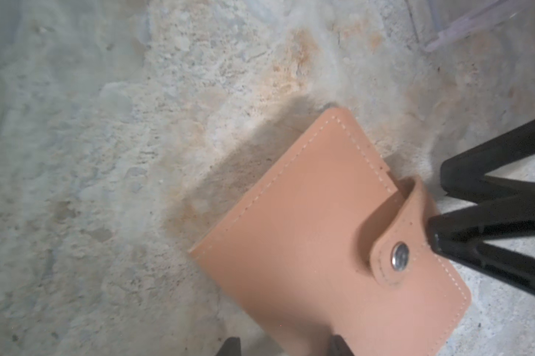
<question>left/right distance from the fingertips to the snapped-shut card holder seen at (309, 248)
Report lengths in cm. Round it.</question>
<answer>Right: 1 cm.</answer>
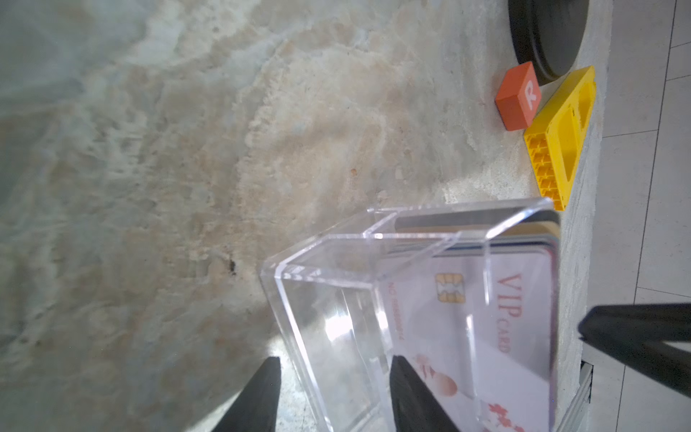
<question>left/right distance from the fingertips to the orange tile
Report lengths in cm. Round it.</question>
<answer>Right: 13 cm.</answer>
